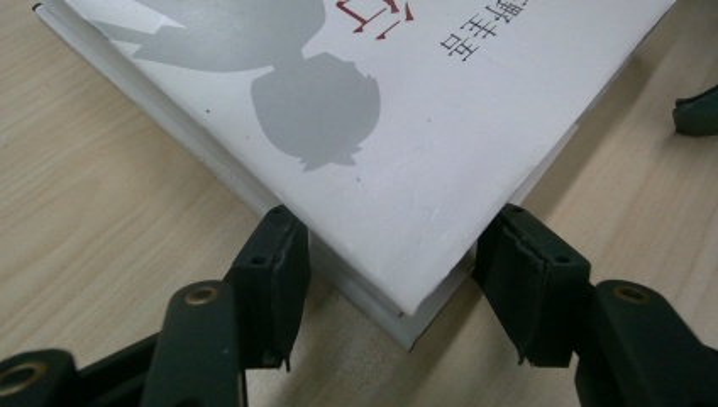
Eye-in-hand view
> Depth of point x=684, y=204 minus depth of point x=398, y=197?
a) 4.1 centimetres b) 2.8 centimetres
a
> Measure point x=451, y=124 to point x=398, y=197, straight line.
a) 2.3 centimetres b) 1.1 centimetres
a
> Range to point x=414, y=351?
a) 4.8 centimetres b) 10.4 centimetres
b
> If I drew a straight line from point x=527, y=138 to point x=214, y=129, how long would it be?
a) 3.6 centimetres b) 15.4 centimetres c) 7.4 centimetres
c
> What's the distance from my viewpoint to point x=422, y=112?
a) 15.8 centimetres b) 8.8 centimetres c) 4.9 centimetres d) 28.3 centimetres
b
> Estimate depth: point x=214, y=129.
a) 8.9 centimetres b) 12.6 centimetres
a
